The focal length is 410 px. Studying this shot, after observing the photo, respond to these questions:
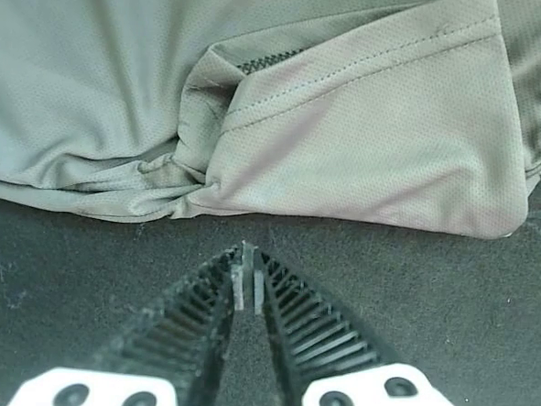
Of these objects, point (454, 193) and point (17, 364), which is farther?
point (17, 364)

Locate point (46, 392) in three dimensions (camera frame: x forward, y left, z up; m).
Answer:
(0.076, 0.040, -0.034)

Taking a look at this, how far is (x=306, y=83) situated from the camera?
153 millimetres

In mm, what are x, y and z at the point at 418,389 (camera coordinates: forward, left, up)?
(79, -28, -36)

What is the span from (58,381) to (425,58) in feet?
0.50

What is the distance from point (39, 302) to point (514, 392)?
0.825 ft

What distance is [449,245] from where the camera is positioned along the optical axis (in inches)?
7.79

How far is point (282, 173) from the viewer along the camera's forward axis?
0.547 ft

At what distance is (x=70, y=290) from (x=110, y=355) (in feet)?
0.44

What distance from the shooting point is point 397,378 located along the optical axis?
81 mm

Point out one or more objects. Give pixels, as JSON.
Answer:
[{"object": "grey shirt", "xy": [343, 133]}]

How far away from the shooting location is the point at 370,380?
0.265 ft

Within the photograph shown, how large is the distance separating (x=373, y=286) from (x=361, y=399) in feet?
0.43

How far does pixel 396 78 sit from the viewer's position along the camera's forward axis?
0.15 metres

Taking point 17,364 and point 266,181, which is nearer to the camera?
point 266,181

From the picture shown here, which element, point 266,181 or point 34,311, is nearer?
point 266,181

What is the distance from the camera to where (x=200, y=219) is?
7.63 inches

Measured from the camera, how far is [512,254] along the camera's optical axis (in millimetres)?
200
